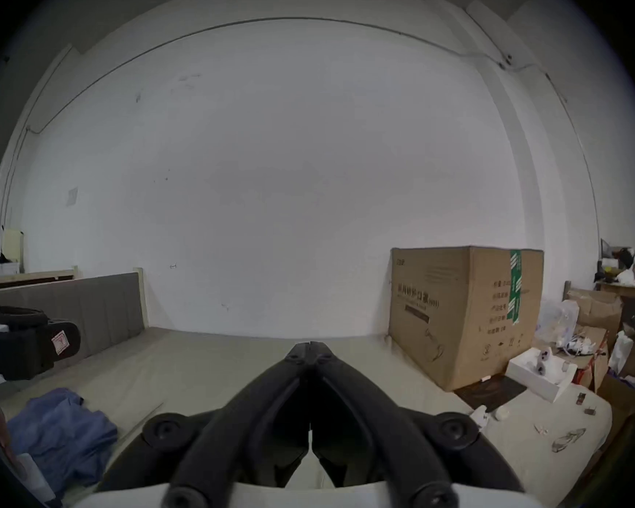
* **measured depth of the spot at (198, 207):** 1.056 m
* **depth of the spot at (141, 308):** 0.961 m
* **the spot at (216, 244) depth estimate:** 1.064 m
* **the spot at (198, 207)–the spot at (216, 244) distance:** 0.257 m
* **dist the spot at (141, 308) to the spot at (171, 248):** 0.448 m
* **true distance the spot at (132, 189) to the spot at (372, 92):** 1.773 m
